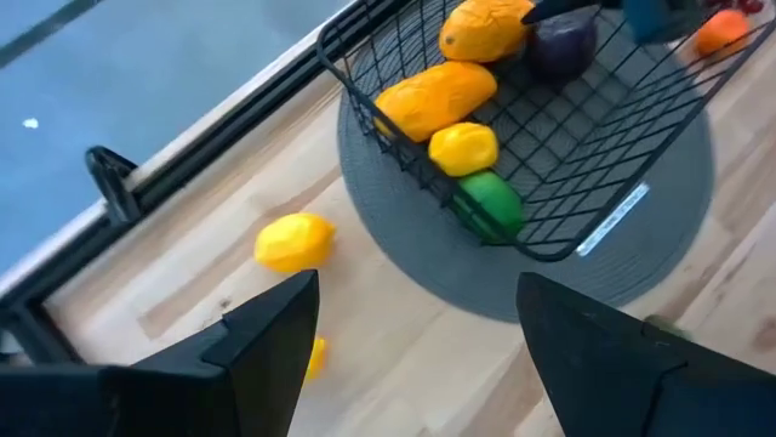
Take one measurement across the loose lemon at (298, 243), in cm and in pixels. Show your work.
True span ≈ 6.4 cm
Opposite edges: (255, 243), (332, 243)
Apparent span = 332 - 255 = 77 px
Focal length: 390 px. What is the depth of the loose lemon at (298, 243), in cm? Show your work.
Distance = focal length × true span / apparent span = 390 × 6.4 / 77 = 32.4 cm
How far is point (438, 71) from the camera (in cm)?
34.6
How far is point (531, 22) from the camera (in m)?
0.343
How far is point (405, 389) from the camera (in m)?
0.331
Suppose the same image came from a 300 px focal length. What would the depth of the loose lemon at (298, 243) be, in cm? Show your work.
Distance = focal length × true span / apparent span = 300 × 6.4 / 77 = 24.9 cm
